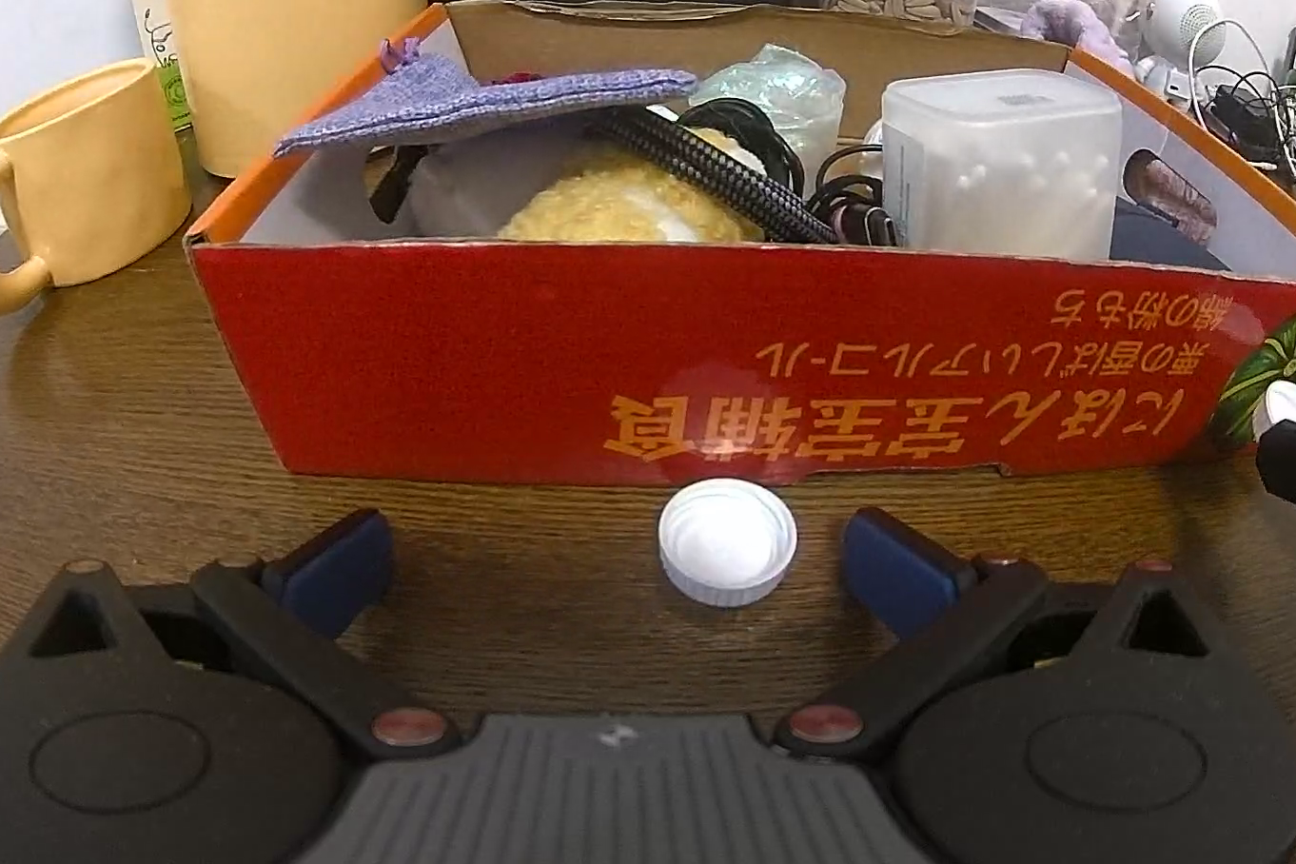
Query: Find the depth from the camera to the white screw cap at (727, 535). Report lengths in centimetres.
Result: Estimated at 14.6 centimetres.
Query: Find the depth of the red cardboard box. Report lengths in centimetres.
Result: Estimated at 14.0 centimetres.
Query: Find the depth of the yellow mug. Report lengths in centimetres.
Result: Estimated at 22.5 centimetres.
